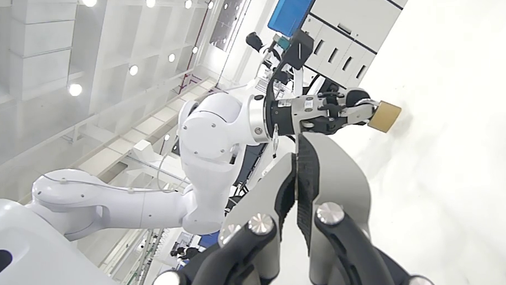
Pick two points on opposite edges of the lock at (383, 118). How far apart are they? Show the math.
Real span ≈ 4.1 cm
Edge pixels: (377, 129), (392, 104)
Span in pixels = √((392 − 377)² + (129 − 104)²) = 29 px
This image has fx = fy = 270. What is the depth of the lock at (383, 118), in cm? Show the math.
Depth = focal length × real span / span in pixels = 270 × 4.1 / 29 = 38.2 cm
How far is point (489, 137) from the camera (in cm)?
22.2
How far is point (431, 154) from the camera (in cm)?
28.9
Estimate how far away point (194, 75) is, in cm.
587.1
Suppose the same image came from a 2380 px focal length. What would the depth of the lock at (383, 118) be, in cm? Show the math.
Depth = focal length × real span / span in pixels = 2380 × 4.1 / 29 = 336.5 cm
